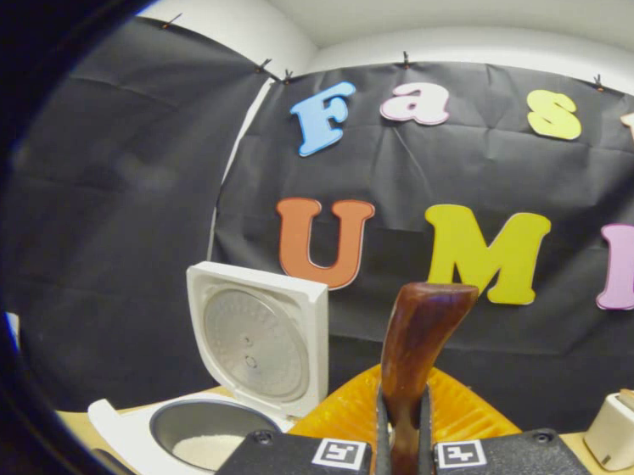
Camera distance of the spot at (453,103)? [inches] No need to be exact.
Roughly 29 in.
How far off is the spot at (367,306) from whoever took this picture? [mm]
Roughly 755 mm.
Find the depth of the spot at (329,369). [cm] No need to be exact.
Roughly 77 cm.
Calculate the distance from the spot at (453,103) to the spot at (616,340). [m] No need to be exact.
Roughly 1.05 m.
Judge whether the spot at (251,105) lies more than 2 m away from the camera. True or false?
False.
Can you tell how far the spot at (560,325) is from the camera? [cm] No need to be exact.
Roughly 49 cm.
